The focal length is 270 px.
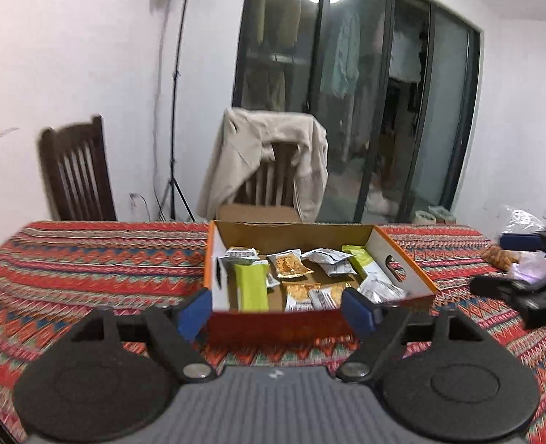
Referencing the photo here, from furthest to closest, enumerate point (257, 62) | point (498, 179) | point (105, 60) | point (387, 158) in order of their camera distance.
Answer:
1. point (387, 158)
2. point (498, 179)
3. point (257, 62)
4. point (105, 60)

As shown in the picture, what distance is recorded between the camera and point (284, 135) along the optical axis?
117.5cm

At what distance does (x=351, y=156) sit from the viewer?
230.7 cm

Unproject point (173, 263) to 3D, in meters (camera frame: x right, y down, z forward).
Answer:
(-0.175, 0.072, 0.452)

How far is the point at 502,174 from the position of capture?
1.866 metres

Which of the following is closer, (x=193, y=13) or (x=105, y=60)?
(x=105, y=60)

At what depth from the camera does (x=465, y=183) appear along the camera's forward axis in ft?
7.373

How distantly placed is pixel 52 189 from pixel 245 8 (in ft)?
5.525

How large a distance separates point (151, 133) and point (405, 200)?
2222mm

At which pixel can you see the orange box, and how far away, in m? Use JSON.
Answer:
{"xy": [405, 269], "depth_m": 0.413}

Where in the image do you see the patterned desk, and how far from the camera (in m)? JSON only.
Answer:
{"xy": [98, 259], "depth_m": 0.425}

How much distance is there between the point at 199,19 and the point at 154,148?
0.886m

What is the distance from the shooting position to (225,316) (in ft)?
0.899

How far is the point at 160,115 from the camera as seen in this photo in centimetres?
145.9

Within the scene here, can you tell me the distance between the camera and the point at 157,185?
1.657m

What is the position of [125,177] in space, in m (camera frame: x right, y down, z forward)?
(-0.755, -0.230, 1.225)

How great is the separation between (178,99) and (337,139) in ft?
4.683

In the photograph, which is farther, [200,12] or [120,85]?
[200,12]

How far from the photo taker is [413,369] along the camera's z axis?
53 millimetres
